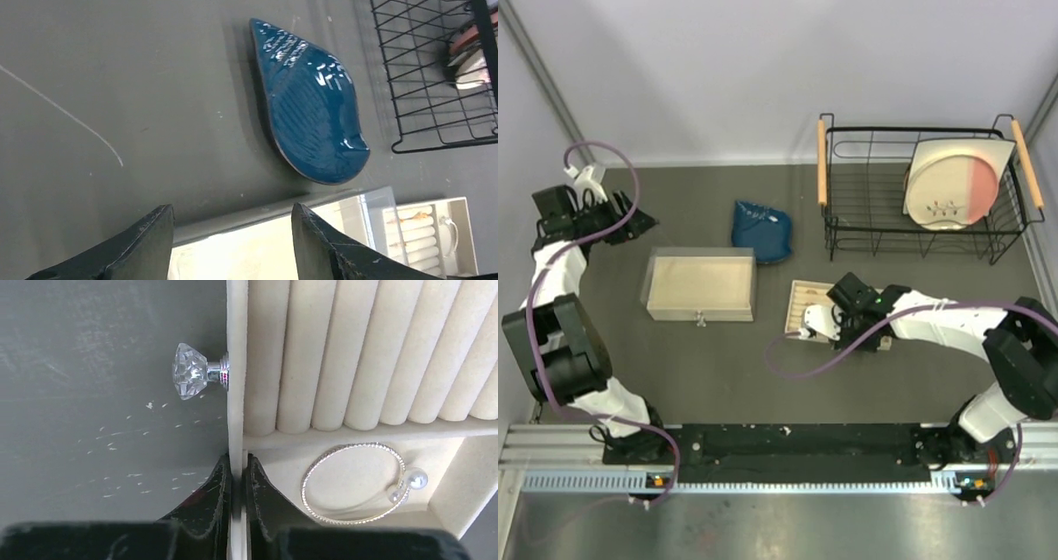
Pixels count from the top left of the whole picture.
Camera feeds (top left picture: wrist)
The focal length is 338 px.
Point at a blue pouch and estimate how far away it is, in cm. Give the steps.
Location: (311, 101)
Edges: (294, 34), (330, 183)
Apparent size = √((330 − 294)² + (183 − 34)²) = 153 px
True size ≈ 17.4 cm
Distance = focal length × true size ÷ apparent size = 338 × 17.4 ÷ 153 = 38.4 cm
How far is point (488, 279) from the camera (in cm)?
47.9
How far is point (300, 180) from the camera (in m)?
0.395
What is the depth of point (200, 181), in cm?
32.7
